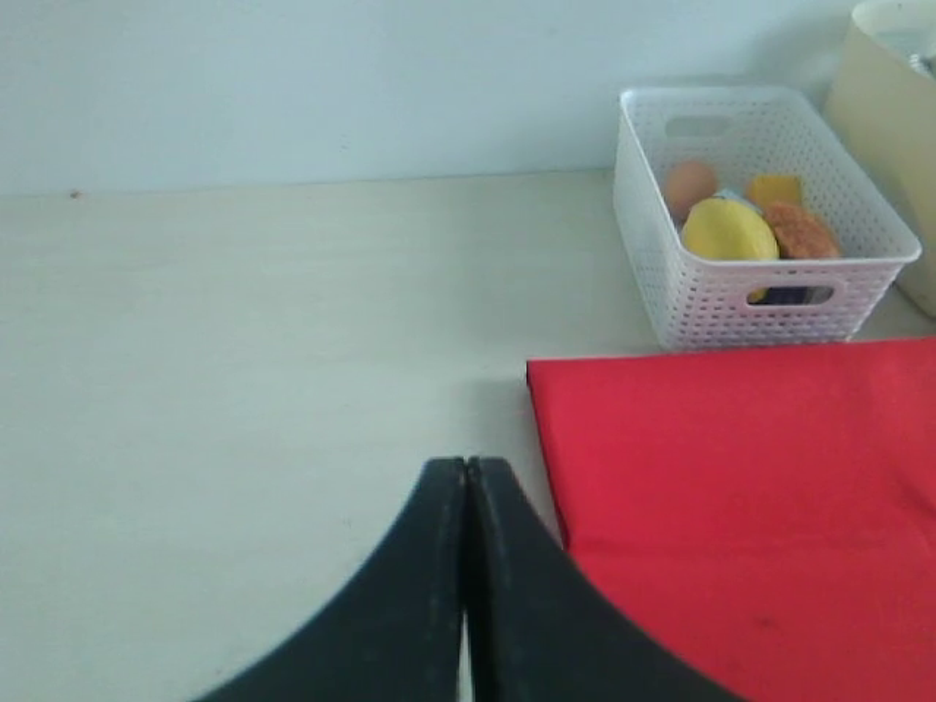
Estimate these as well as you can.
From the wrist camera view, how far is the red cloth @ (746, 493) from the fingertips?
Approximately 32.3 centimeters.
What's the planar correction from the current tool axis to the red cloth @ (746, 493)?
15.2 centimeters right, 15.7 centimeters down.
